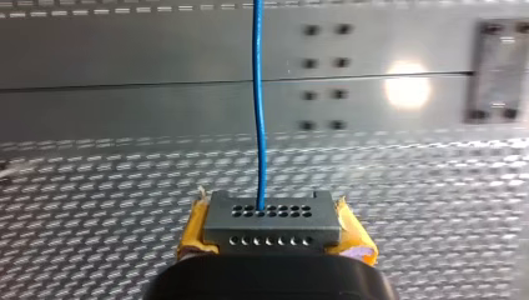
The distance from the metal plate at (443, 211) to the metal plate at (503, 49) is 16.9 centimeters.
